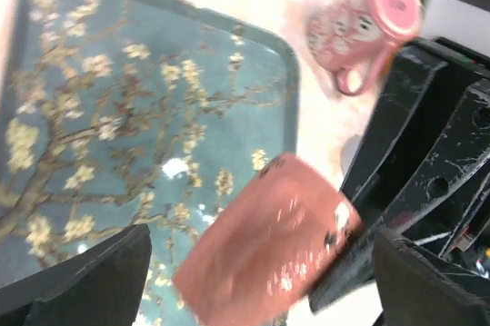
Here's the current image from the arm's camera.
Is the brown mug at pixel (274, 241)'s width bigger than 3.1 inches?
no
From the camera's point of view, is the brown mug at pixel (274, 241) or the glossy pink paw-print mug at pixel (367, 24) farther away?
the glossy pink paw-print mug
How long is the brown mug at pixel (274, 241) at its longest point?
roughly 3.4 inches
